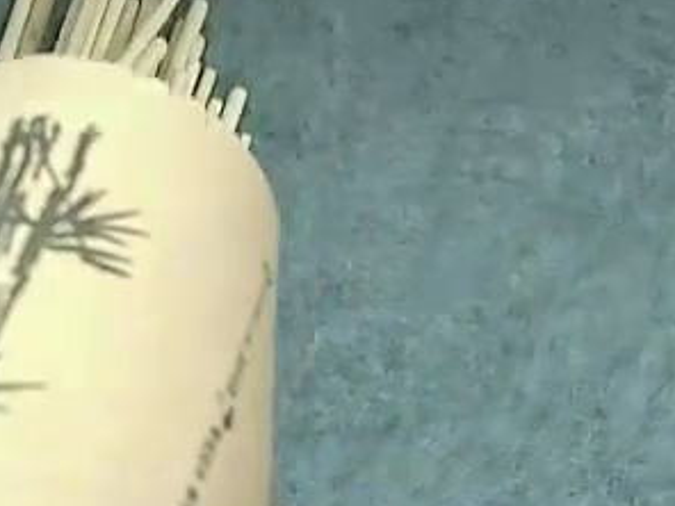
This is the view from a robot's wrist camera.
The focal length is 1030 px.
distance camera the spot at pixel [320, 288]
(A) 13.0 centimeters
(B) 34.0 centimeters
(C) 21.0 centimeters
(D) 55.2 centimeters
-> (B) 34.0 centimeters
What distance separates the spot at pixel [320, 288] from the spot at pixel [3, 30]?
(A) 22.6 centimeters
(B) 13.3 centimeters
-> (B) 13.3 centimeters
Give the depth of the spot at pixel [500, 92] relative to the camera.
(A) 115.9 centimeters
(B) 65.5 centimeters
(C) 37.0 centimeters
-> (C) 37.0 centimeters
